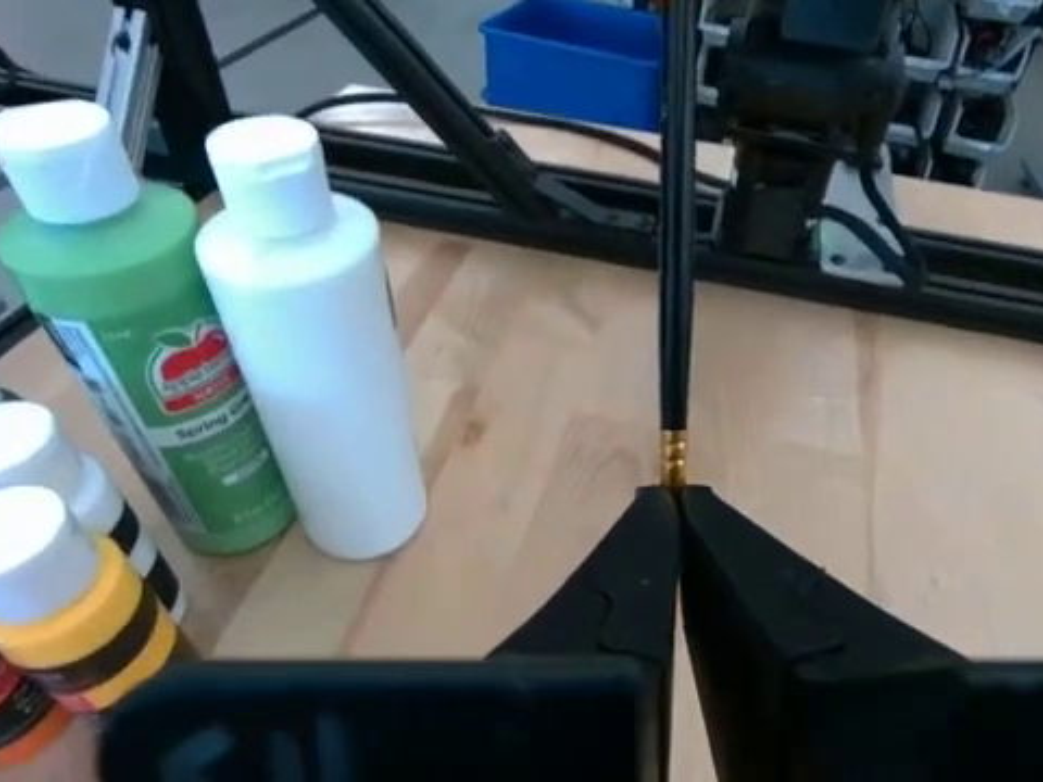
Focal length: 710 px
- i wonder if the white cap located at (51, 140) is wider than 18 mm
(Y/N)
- Y.
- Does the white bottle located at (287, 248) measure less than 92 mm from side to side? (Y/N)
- Y.
